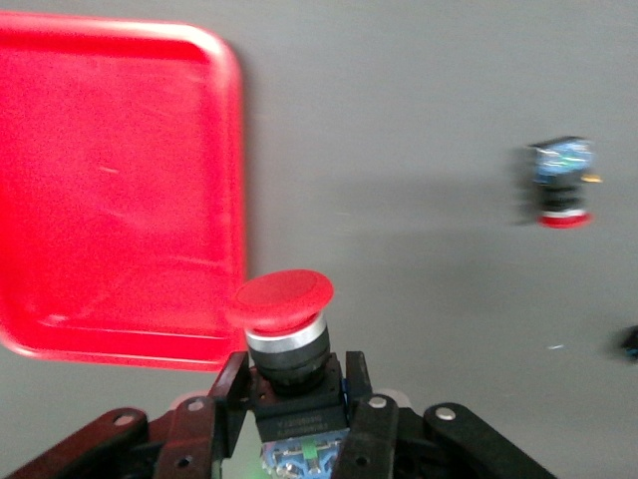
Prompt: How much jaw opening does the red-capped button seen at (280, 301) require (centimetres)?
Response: 3.6 cm

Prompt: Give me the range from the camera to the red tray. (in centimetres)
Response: 38.1 cm

